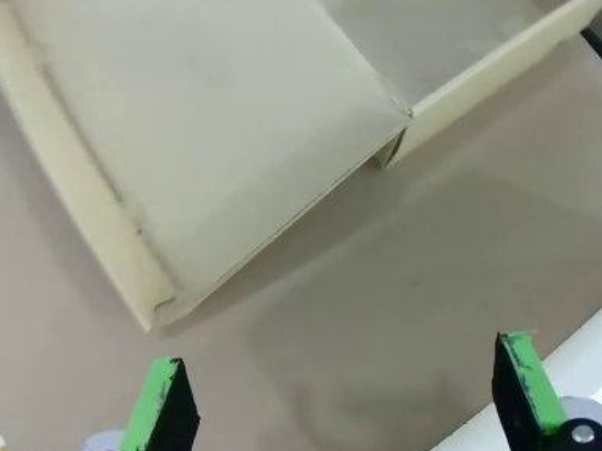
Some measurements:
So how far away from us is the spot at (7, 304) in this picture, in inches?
About 16.0 inches from the camera.
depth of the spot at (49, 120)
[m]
Roughly 0.405 meters from the viewpoint.
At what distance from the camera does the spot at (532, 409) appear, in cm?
I'd estimate 10.4 centimeters.
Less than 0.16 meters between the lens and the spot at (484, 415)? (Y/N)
N
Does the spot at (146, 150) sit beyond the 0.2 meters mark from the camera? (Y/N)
Y
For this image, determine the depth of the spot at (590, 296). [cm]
The spot at (590, 296) sits about 40.5 centimeters away.
